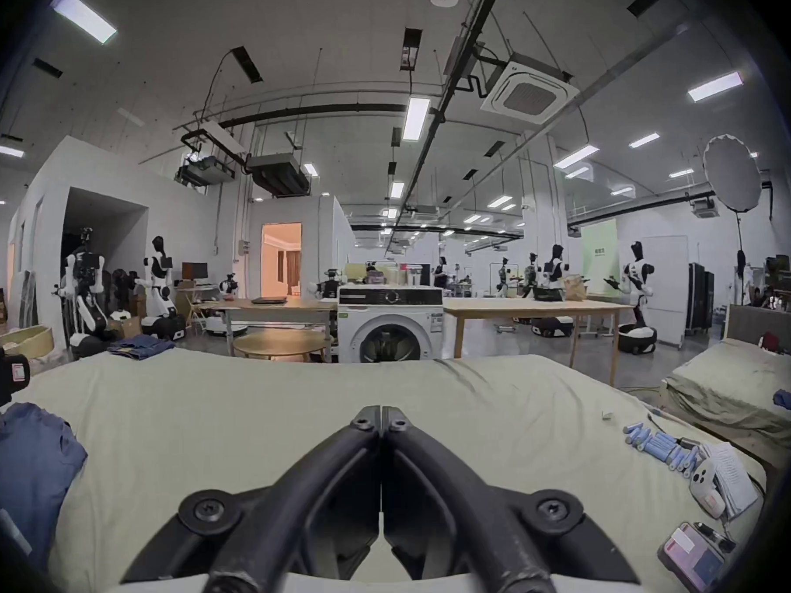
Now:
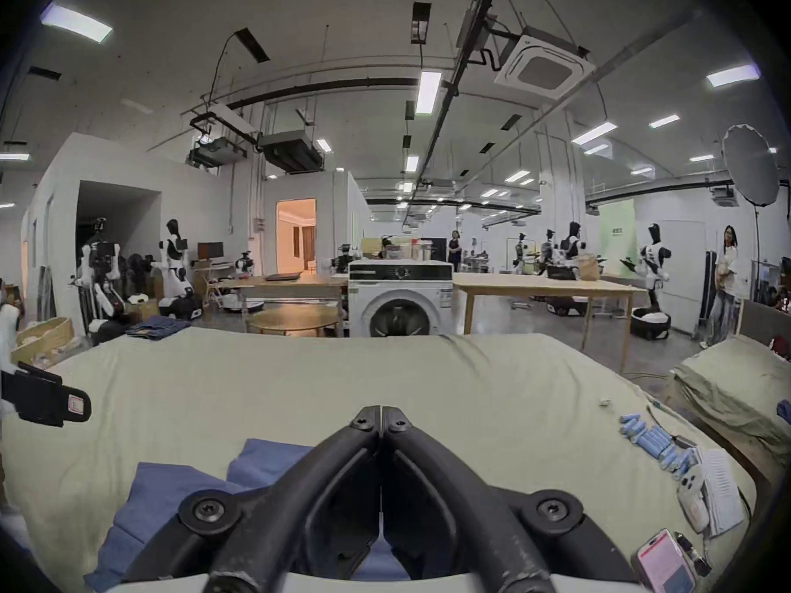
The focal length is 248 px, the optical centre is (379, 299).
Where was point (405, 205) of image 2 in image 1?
[389, 231]
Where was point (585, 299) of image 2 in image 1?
[570, 320]
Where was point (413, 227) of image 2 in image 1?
[396, 253]
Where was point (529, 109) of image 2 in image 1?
[513, 135]
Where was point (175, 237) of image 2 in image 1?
[160, 254]
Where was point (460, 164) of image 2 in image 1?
[444, 190]
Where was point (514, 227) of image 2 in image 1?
[496, 252]
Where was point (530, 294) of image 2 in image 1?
[516, 316]
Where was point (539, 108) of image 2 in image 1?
[522, 134]
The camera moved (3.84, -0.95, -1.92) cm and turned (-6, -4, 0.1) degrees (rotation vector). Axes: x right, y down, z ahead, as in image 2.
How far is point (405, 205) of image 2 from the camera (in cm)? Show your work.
Same point in image 1: (389, 231)
Lens distortion: small
Corrected for the turn = (389, 231) rotated by (6, 4, -0.1) degrees = (407, 202)
Disparity in y = 202 - 205 = -3 px, too small to triangulate
Depth by eye ≈ 786.4 cm
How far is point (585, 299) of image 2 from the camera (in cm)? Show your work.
Same point in image 1: (570, 320)
Lens distortion: too large to triangulate
Depth by eye ≈ 321.0 cm
